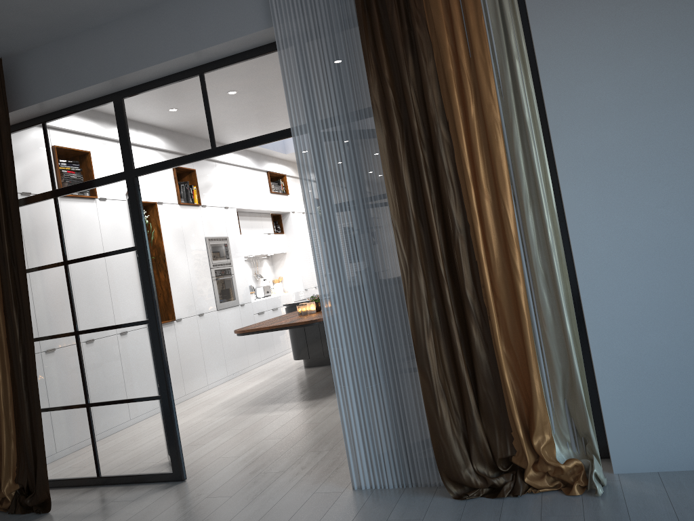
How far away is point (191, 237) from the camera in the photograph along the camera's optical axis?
784cm

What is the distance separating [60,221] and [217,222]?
417cm

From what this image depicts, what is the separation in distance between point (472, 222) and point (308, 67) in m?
1.29

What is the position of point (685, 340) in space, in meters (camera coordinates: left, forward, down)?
(-1.62, 2.87, 0.46)

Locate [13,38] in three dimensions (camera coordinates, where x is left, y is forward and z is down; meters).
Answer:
(2.17, 3.92, -1.35)

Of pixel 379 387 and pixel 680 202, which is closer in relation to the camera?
pixel 680 202

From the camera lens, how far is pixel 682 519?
243 cm

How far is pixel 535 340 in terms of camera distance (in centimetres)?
305

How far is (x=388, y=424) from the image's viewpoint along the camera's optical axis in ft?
10.9

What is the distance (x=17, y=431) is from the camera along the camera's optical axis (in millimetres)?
4113

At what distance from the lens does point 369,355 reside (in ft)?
10.9

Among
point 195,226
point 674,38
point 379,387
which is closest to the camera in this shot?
point 674,38

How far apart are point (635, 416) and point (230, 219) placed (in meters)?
6.80

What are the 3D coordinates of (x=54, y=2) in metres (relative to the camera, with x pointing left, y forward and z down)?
(1.73, 3.56, -1.43)

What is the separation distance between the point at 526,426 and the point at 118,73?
10.7ft

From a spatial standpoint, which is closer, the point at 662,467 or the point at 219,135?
the point at 662,467

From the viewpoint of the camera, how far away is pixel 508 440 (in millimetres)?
2999

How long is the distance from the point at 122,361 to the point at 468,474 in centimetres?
252

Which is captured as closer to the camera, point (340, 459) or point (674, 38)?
point (674, 38)

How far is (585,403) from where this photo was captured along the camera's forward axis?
9.42 ft

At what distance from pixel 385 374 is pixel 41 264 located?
109 inches

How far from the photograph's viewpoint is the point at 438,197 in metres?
3.16

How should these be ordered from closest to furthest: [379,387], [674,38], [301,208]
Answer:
[674,38]
[379,387]
[301,208]
